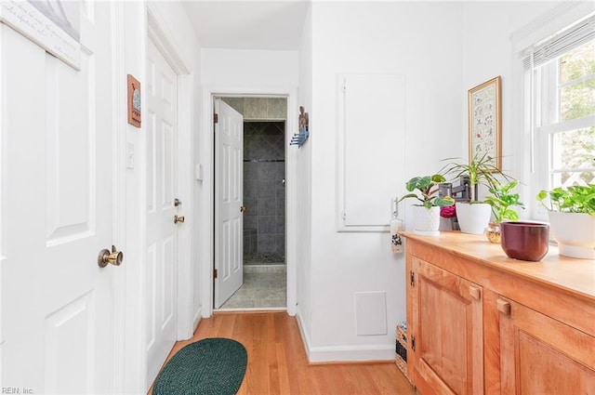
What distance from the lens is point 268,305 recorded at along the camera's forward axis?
282cm

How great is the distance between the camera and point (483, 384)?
39.4 inches

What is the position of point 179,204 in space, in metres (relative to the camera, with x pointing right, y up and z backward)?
(-0.88, -0.06, -2.12)

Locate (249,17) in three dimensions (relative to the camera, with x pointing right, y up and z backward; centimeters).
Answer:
(-36, 137, -216)

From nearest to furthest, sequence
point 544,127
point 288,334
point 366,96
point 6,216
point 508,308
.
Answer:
1. point 6,216
2. point 508,308
3. point 544,127
4. point 366,96
5. point 288,334

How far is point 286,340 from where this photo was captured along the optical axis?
2195 mm

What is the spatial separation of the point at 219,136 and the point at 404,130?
1694 mm

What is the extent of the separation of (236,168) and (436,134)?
2.05 metres

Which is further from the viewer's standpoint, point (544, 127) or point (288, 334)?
point (288, 334)

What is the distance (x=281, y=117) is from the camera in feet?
13.3

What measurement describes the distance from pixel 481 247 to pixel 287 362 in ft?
4.68

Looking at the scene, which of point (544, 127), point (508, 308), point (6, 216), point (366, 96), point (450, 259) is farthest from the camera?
point (366, 96)

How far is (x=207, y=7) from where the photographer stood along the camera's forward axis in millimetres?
2059

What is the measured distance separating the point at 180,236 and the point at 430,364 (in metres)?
1.80

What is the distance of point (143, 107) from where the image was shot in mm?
1376

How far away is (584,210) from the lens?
3.09 ft

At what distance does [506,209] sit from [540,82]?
73 cm

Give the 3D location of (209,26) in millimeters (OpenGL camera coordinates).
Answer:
(-704, 1370, -2281)

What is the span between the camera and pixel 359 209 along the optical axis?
1920 millimetres

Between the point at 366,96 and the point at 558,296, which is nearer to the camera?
the point at 558,296

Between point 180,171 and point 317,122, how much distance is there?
1079mm

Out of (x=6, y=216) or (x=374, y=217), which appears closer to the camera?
(x=6, y=216)

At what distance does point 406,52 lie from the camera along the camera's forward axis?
1.96 meters
